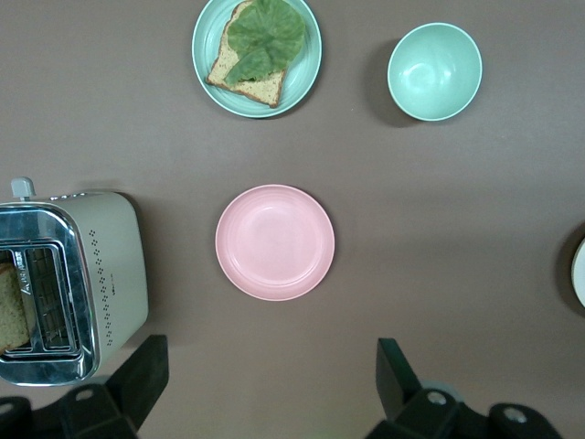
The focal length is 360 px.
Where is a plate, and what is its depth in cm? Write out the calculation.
Position in the image: (275, 240)
Edge pixels: (216, 242), (334, 242)
Apparent size = 334 − 216 = 118 px
Real size ≈ 19.8 cm
Distance from the camera = focal length × real size ÷ apparent size = 360 × 19.8 ÷ 118 = 60.4 cm
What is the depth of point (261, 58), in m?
0.523
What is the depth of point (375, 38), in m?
0.551
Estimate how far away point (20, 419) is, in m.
0.098
